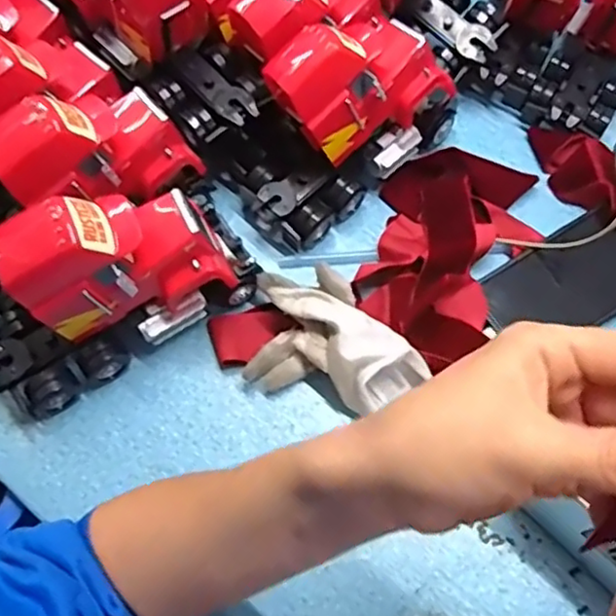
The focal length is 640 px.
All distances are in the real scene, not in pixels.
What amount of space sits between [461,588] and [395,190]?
309 mm

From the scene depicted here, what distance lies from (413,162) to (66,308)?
0.30 meters

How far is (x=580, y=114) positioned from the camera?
0.53 meters

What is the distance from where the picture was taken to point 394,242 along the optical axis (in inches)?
19.56

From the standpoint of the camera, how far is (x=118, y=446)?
0.44 m

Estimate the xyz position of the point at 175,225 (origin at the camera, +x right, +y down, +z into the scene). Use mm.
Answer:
(-84, -53, 414)

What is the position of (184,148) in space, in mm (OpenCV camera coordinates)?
(-90, -116, 475)

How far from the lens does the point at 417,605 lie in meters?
0.40

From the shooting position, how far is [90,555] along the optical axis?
314 mm

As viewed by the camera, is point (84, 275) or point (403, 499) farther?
point (84, 275)

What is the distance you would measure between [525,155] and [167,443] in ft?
1.26

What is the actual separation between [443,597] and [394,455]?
240 mm

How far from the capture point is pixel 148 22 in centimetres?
45.8

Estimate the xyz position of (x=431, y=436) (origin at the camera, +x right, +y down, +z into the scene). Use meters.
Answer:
(0.040, 0.042, 0.206)

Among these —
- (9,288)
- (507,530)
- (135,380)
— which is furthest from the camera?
(135,380)

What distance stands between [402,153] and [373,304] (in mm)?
132

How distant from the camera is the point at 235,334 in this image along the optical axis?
0.47 m

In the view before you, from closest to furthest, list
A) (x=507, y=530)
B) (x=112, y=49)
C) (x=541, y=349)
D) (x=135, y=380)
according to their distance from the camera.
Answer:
(x=541, y=349) → (x=507, y=530) → (x=135, y=380) → (x=112, y=49)

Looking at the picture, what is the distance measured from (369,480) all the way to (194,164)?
328 millimetres

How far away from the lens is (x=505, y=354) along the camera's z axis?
22.1cm

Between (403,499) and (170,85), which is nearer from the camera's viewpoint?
(403,499)

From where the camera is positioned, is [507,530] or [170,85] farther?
[170,85]

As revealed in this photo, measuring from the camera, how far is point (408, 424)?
21.4cm
